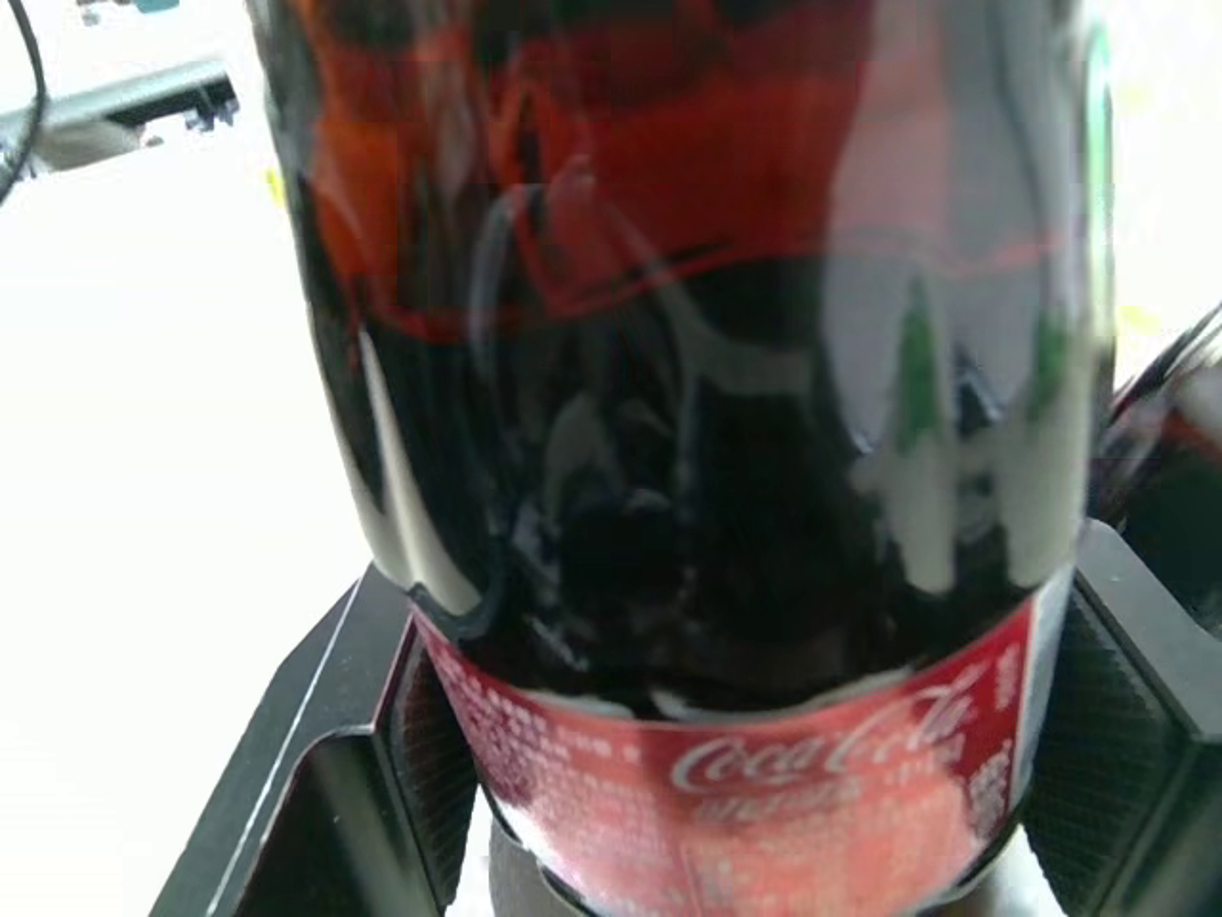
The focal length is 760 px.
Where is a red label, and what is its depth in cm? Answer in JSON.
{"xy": [854, 807], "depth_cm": 5.5}
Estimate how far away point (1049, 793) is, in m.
0.066
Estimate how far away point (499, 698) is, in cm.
5.7
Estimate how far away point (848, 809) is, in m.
0.055
